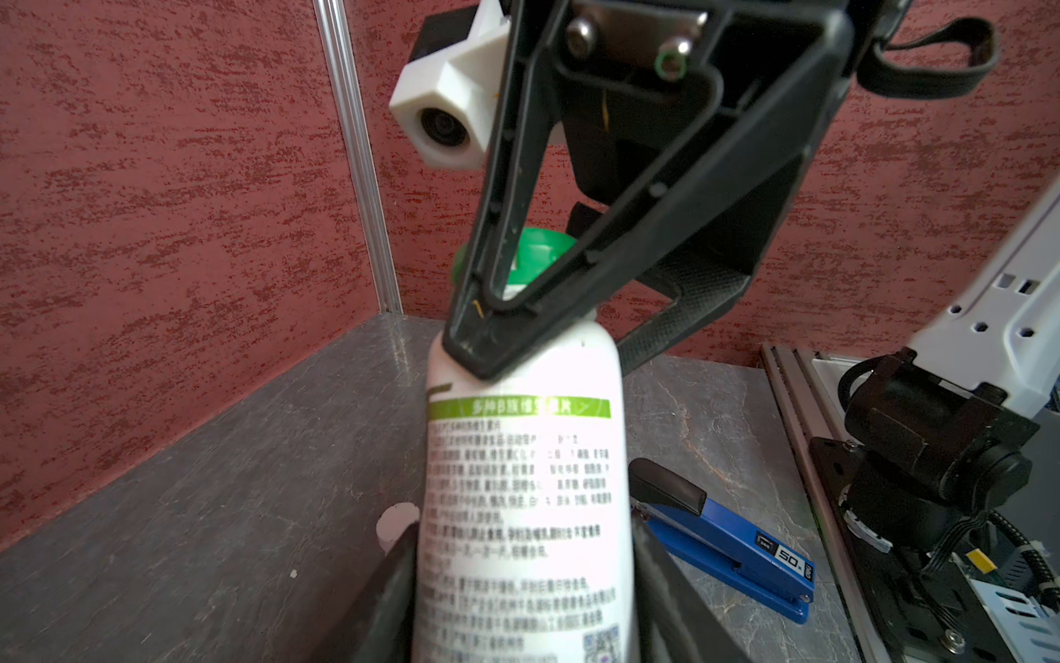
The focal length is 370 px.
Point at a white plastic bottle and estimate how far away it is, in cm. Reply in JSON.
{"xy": [524, 562], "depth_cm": 6.8}
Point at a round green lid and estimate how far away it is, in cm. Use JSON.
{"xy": [542, 245], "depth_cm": 9.1}
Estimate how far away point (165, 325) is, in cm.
46.3
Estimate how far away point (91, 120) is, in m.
0.38
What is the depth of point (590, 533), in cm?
7.2
